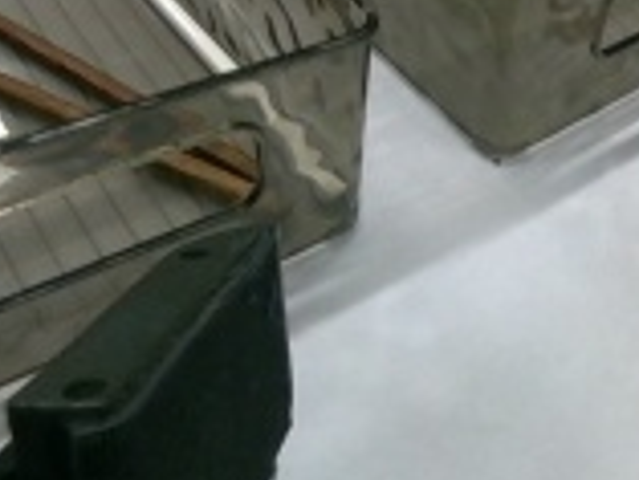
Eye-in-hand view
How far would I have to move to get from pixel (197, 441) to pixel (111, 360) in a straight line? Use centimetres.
1.1 centimetres
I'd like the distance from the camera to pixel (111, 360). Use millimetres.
75 millimetres
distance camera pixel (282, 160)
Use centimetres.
23.0 centimetres
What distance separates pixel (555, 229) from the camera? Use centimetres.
27.1 centimetres
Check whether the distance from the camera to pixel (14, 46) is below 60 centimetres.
yes
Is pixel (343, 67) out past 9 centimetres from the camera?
yes
